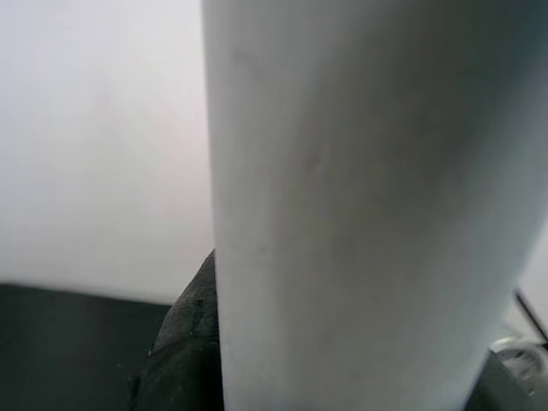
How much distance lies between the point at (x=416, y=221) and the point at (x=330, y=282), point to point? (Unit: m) 0.030 m
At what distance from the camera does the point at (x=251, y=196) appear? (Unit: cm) 12.0 cm
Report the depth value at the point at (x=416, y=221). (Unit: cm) 9.6 cm
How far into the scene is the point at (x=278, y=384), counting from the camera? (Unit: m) 0.072 m
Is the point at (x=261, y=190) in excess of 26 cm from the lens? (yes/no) No
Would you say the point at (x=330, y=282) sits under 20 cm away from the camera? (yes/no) Yes
